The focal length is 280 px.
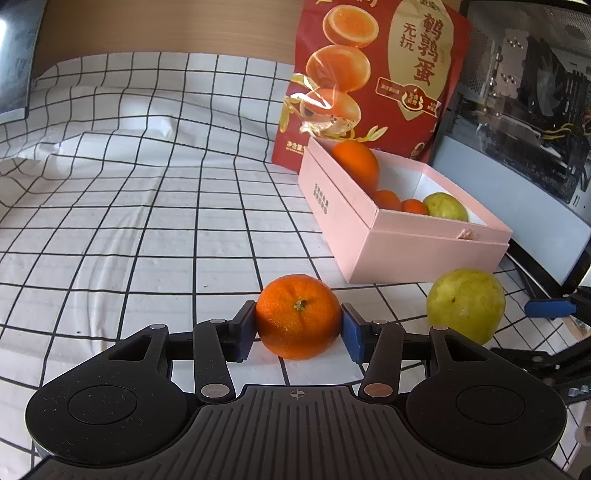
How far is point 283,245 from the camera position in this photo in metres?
0.24

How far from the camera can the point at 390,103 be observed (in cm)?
34.2

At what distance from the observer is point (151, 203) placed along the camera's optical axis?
25.5 cm

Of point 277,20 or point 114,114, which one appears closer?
point 114,114

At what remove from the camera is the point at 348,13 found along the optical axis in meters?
0.28

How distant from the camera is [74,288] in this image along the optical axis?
14.5 centimetres

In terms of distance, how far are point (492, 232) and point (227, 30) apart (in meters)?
0.46

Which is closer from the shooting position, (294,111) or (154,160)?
(154,160)

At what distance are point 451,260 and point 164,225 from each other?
266 millimetres

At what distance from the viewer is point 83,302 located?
0.14m

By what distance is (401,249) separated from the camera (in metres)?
0.21

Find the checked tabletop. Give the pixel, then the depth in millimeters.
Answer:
(122, 236), 203 millimeters

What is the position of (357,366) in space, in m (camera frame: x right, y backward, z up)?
(0.038, -0.154, -0.075)

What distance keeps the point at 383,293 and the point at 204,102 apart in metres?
0.38

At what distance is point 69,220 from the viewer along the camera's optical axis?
199 mm

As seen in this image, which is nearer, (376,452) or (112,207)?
(376,452)

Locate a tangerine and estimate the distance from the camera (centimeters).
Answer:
[298, 316], 12.4 centimeters

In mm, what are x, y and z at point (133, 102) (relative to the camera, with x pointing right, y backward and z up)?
(-227, -303, 198)

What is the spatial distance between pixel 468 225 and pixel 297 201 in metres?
0.19
